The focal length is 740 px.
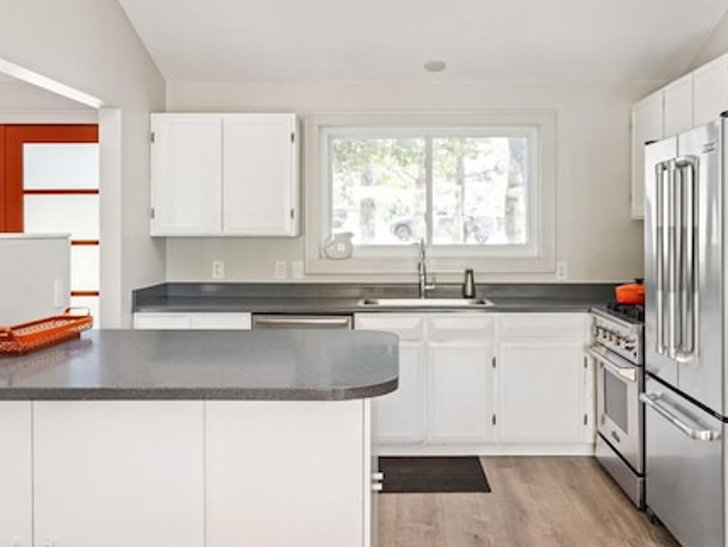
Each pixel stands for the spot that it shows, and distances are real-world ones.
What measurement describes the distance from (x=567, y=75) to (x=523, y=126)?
397mm

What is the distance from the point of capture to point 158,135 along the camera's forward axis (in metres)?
4.40

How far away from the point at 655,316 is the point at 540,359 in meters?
1.18

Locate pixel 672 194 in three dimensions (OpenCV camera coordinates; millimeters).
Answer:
(1142, -292, 2701)

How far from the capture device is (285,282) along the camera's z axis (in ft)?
15.4

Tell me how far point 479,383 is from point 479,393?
57 mm

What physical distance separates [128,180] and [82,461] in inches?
94.5

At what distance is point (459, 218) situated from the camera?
4722 mm

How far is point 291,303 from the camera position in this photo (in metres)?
4.37

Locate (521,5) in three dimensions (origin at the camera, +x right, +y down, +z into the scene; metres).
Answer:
(0.82, -1.39, 3.83)

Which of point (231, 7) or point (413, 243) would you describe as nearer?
point (231, 7)

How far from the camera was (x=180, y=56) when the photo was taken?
4.39m

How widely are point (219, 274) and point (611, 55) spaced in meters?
2.71

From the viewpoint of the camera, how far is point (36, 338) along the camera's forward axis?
245 centimetres

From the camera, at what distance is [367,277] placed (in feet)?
15.3

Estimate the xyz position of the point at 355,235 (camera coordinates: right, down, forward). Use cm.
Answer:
(-5, -24, 474)

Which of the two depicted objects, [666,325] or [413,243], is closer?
[666,325]

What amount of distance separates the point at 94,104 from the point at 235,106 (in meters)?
1.09

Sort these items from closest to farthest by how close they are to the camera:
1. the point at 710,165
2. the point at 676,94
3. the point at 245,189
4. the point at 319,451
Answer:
the point at 319,451 < the point at 710,165 < the point at 676,94 < the point at 245,189

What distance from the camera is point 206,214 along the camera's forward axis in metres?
4.41

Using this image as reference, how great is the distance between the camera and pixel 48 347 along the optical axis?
2522 mm

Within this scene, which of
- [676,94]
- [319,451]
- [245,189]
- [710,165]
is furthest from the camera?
[245,189]
